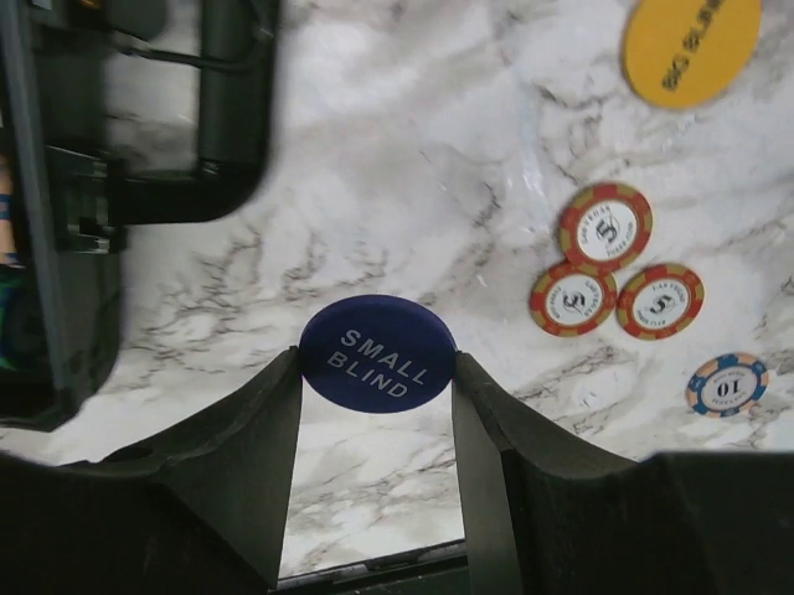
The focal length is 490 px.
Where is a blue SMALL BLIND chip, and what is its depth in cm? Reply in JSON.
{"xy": [376, 352], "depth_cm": 14.0}
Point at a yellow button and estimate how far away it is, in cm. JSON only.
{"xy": [685, 46], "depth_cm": 17.6}
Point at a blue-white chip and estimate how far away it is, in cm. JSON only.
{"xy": [728, 383], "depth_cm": 24.9}
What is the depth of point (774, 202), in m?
0.207
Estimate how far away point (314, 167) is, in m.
0.198
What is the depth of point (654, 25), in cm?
17.4
